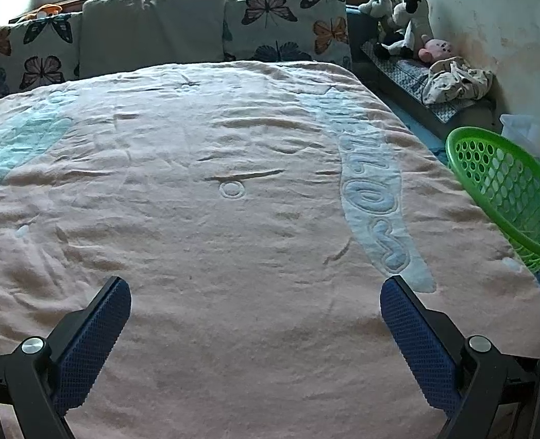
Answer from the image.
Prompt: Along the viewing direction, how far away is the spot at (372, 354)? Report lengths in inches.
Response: Somewhere near 7.9 inches.

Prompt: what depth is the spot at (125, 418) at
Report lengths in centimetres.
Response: The camera is 15.7 centimetres from the spot at (125, 418).

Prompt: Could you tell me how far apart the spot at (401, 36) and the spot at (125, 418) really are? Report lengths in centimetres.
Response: Just about 153.9 centimetres.

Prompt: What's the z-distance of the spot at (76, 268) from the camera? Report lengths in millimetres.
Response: The depth is 232 millimetres.

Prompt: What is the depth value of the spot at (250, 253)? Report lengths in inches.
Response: 10.3 inches or so.

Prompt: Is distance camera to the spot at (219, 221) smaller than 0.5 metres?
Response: yes

